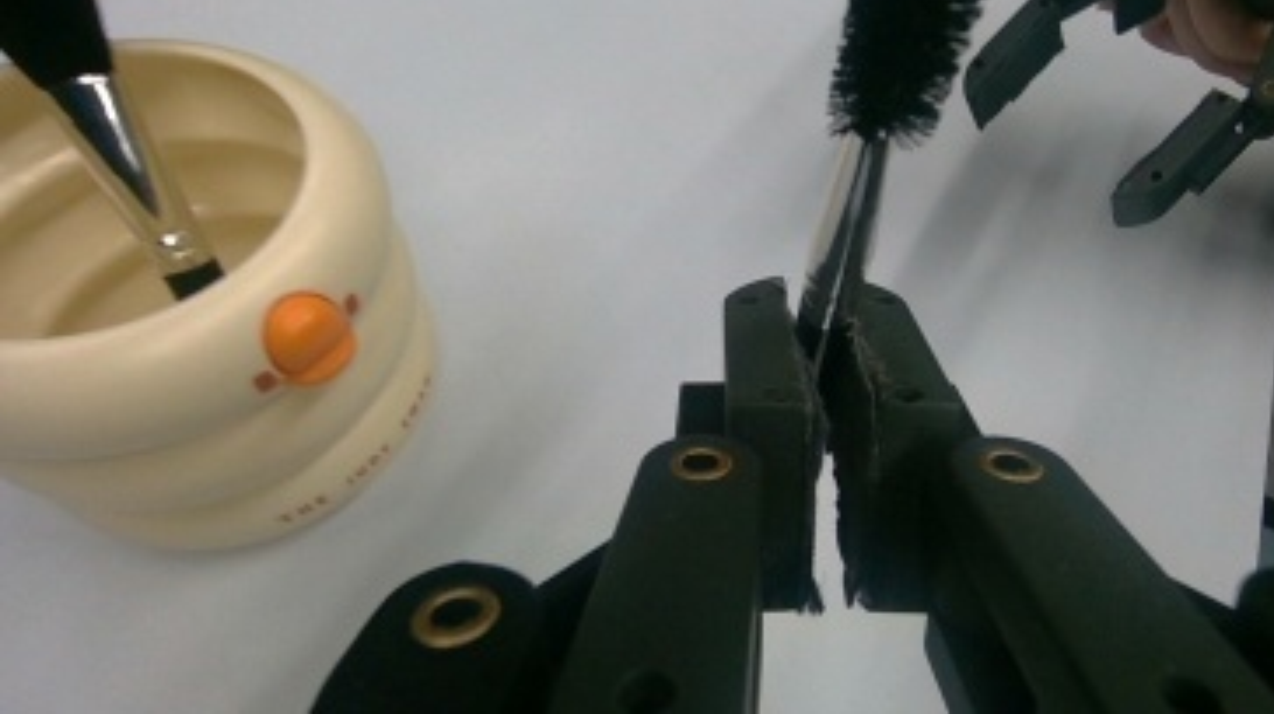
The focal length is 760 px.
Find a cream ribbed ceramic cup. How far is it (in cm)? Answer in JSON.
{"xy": [208, 411], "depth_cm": 14.9}
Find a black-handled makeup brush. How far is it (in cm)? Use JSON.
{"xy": [54, 40], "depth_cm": 15.7}
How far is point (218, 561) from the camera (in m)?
0.207
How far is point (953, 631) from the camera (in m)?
0.071
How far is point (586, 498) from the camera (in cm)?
23.6
